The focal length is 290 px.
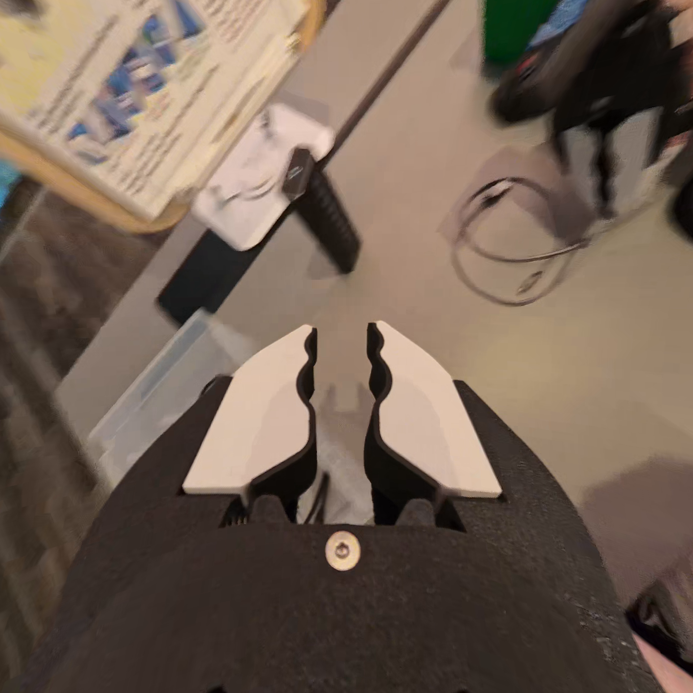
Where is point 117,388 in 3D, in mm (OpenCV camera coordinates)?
(-390, 71, 496)

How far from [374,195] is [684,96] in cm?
28.8

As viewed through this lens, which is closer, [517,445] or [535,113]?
[517,445]

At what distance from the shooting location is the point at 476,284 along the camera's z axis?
35.1 cm

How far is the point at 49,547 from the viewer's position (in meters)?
1.483

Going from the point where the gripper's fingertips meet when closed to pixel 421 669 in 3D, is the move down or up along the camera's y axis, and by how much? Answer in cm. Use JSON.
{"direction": "down", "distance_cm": 5.1}

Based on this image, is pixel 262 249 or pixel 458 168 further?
pixel 262 249

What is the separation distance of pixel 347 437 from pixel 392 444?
0.309m

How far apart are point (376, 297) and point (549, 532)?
344mm

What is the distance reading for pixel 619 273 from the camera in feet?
1.016

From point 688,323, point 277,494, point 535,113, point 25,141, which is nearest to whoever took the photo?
point 277,494

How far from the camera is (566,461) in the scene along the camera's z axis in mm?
297

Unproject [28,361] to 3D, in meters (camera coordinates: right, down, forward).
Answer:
(-1.911, 0.092, 1.748)

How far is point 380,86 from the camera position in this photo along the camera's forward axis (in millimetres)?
435

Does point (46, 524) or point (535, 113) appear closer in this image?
point (535, 113)

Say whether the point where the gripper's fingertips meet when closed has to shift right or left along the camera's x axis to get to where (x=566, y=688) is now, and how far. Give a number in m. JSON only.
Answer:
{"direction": "right", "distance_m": 0.029}

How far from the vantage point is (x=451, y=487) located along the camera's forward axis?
0.063m

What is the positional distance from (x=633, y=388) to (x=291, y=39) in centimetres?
49.9

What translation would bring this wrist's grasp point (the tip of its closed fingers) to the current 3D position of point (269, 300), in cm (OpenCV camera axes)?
(-11.4, -6.0, 28.9)

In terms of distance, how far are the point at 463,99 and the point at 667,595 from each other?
0.642m

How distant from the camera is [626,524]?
27.6 centimetres

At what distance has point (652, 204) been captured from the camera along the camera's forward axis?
0.310 meters

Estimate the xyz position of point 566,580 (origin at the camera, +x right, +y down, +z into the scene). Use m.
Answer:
(0.037, 0.040, 0.049)

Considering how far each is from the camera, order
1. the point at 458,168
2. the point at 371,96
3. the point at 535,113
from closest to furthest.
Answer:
the point at 535,113 → the point at 458,168 → the point at 371,96

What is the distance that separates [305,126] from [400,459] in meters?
0.547

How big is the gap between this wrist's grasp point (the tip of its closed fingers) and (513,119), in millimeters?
198

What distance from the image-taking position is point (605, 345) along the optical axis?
0.995 ft
